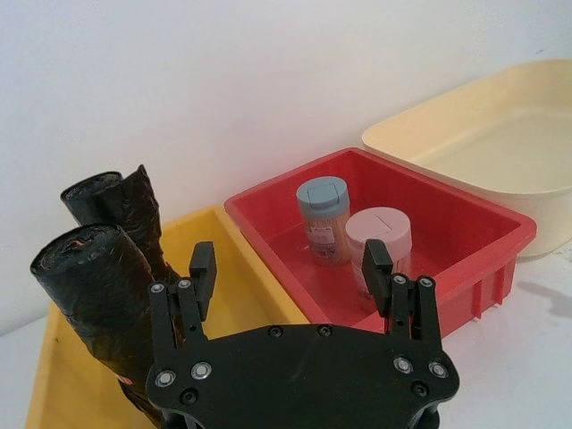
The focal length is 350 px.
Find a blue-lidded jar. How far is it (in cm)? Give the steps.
Position in the image: (323, 197)
Endpoints: (319, 177), (334, 265)
Apparent size = √((334 − 319)² + (265 − 177)²) = 89 px
Actual size ≈ 9.1 cm
Distance = focal length × actual size ÷ apparent size = 350 × 9.1 ÷ 89 = 35.8 cm
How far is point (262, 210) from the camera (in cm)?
41.7
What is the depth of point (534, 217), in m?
0.28
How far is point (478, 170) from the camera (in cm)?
45.6
